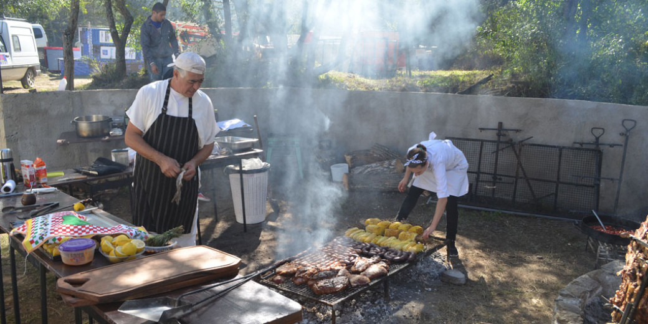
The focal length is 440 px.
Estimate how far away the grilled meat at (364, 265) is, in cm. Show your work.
Endpoints: (351, 272), (378, 256)
Actual size ≈ 32.2 cm
Size in the image = sqrt((378 - 351)^2 + (272 - 256)^2) = 31 px
Distance = focal length * actual size / size in the image = 440 * 32.2 / 31 = 457.0 cm
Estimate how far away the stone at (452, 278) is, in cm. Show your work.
Endpoints: (442, 274), (466, 279)
Actual size ≈ 29.3 cm
Size in the image = sqrt((466 - 442)^2 + (279 - 274)^2) = 25 px
Distance = focal length * actual size / size in the image = 440 * 29.3 / 25 = 515.7 cm
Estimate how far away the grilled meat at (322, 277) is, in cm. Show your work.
Endpoints: (306, 283), (338, 271)
Actual size ≈ 32.0 cm
Size in the image = sqrt((338 - 306)^2 + (283 - 271)^2) = 34 px
Distance = focal length * actual size / size in the image = 440 * 32.0 / 34 = 414.1 cm
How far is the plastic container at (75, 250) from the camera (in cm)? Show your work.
Endpoints: (58, 248), (95, 248)
Actual size ≈ 22.1 cm
Size in the image = 95 - 58 = 37 px
Distance = focal length * actual size / size in the image = 440 * 22.1 / 37 = 262.8 cm
